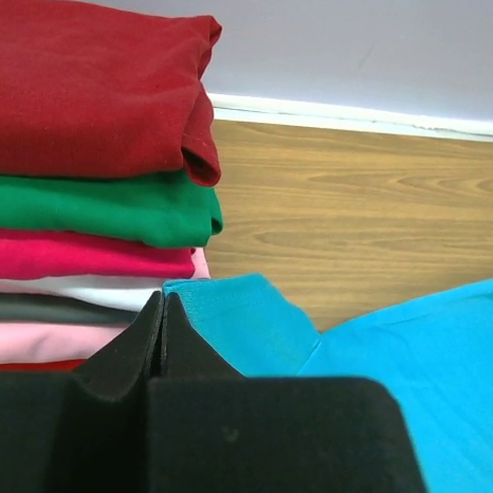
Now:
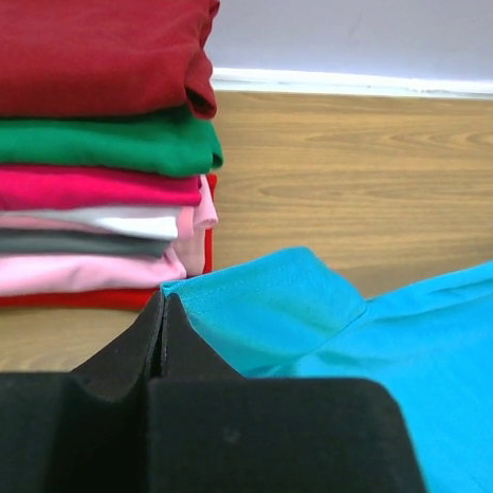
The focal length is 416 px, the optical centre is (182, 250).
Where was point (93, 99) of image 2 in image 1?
[62, 158]
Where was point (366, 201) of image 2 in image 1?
[372, 253]
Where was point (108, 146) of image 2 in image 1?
[80, 211]
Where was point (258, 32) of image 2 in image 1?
[260, 58]
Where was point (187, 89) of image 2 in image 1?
[185, 151]
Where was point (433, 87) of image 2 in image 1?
[442, 126]
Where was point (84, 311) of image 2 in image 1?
hidden
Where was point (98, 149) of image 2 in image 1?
[68, 214]
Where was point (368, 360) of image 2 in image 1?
hidden
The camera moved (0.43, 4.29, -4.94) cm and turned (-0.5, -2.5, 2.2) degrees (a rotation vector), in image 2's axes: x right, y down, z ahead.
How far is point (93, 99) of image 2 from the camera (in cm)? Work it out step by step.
In image 1: (62, 158)
Lens distortion: small
With the camera's turn undone = (62, 158) rotated by (0.5, 2.5, -2.2) degrees = (78, 160)
Shift in y = 160 − 99 = 61 px
Pixels from centre = 160 − 250 = -90 px
Depth = (focal length × move down − pixels from centre × move ahead) / shift = (416 × 4.29 − (-90) × (-4.94)) / 61 = (1784.64 − 444.6) / 61 = 1340.04 / 61 = 22.0 cm
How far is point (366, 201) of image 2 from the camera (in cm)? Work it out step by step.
In image 1: (372, 253)
Lens distortion: small
With the camera's turn undone = (372, 253) rotated by (0.5, 2.5, -2.2) degrees = (394, 242)
Shift in y = 242 − 201 = 41 px
Pixels from centre = 242 − 250 = -8 px
Depth = (focal length × move down − pixels from centre × move ahead) / shift = (416 × 4.29 − (-8) × (-4.94)) / 41 = (1784.64 − 39.52) / 41 = 1745.12 / 41 = 42.6 cm
